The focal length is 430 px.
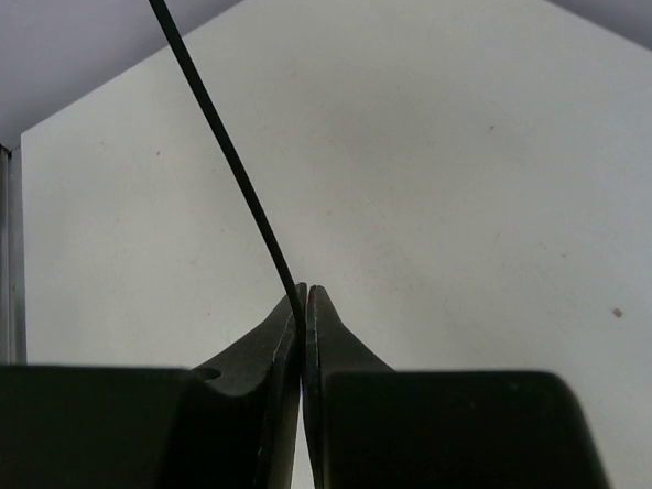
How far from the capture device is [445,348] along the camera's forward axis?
12.89 inches

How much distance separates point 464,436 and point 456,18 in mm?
597

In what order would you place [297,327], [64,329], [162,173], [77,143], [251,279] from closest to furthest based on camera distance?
[297,327], [251,279], [64,329], [162,173], [77,143]

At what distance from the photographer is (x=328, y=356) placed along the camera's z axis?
0.291ft

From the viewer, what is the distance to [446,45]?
0.507m

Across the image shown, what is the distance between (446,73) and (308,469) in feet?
1.387

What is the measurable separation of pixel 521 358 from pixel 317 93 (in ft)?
1.252

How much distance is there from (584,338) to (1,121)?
877 mm

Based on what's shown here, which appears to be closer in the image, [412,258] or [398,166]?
[412,258]

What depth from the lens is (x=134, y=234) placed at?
498 mm

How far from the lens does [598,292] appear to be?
12.40 inches

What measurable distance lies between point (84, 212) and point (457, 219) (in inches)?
18.05

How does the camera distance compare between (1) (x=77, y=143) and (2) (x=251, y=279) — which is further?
(1) (x=77, y=143)

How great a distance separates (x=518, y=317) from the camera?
1.060 ft

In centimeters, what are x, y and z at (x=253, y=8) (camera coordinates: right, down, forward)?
(-11.7, -38.2, 69.6)

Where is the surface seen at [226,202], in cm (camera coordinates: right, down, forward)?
(-11.1, -4.7, 48.0)

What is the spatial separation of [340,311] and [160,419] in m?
0.080

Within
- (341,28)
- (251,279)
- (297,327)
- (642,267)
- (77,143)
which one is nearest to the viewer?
(297,327)

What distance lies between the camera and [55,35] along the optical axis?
0.666 meters

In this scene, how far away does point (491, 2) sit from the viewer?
524 millimetres

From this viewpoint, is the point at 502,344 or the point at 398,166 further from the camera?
the point at 398,166

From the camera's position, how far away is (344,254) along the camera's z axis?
1.309 feet

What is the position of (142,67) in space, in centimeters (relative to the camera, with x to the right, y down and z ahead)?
(-30.0, -28.9, 70.3)
